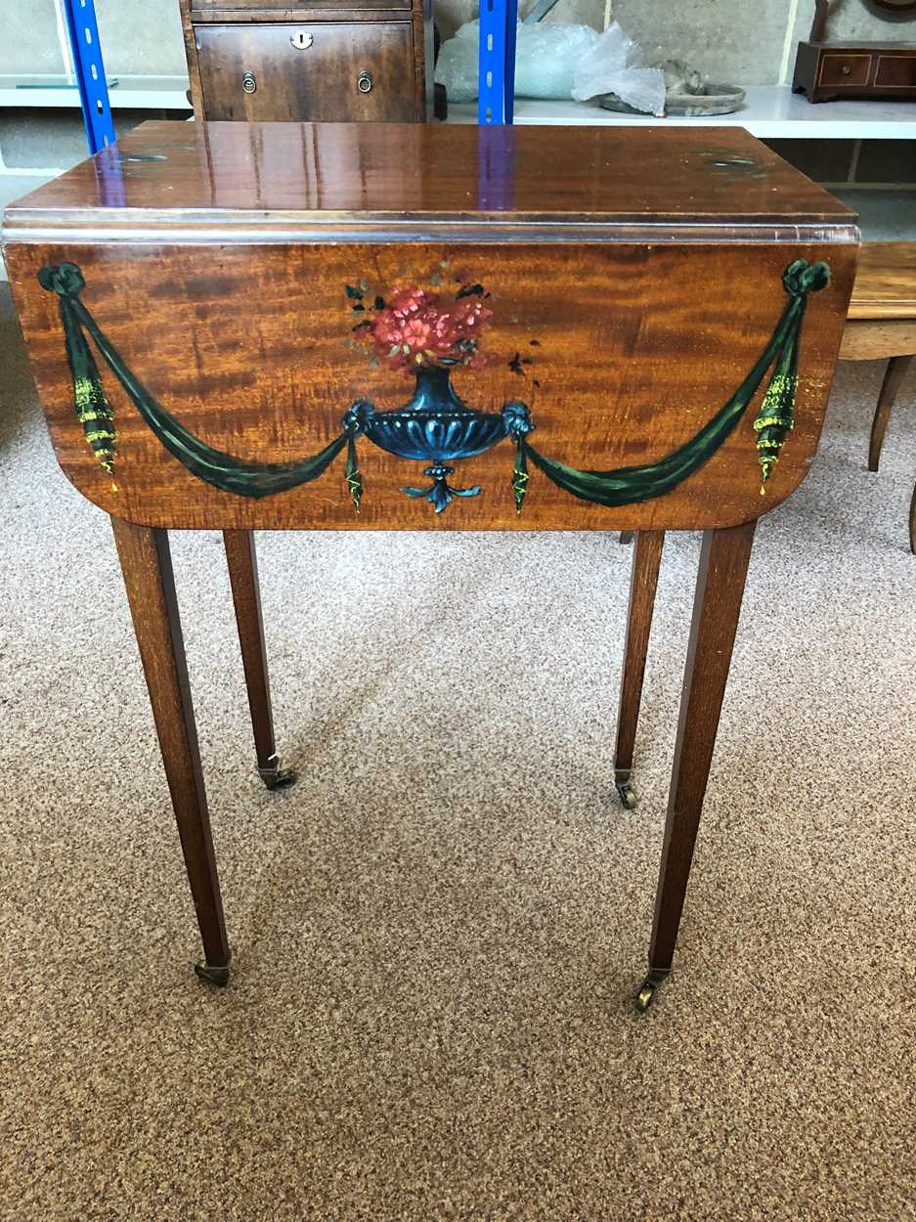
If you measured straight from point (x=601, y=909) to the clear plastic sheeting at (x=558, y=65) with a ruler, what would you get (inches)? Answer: 67.0 in
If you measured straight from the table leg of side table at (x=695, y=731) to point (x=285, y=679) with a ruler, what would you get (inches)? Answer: 27.2 in
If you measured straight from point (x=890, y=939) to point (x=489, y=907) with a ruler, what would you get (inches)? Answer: 16.0 in
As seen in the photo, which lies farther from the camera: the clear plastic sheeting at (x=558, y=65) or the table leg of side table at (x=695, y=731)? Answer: The clear plastic sheeting
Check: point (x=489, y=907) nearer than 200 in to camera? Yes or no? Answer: Yes
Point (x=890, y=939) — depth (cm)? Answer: 166.6 cm
